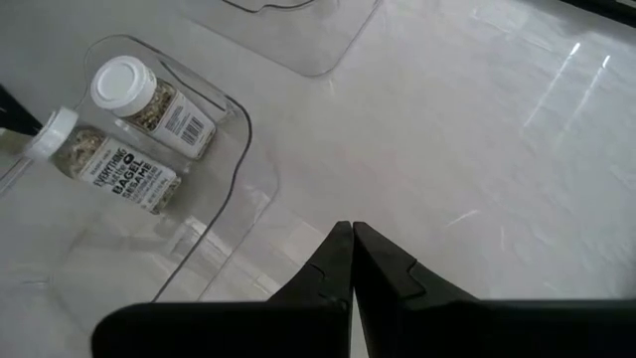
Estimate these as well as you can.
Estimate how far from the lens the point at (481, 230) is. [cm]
That's 27.7 cm.

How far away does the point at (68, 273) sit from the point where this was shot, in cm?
The depth is 32.1 cm.

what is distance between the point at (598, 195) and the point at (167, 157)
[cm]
Around 40.7 cm.

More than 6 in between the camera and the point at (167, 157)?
Yep

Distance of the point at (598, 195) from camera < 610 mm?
Yep

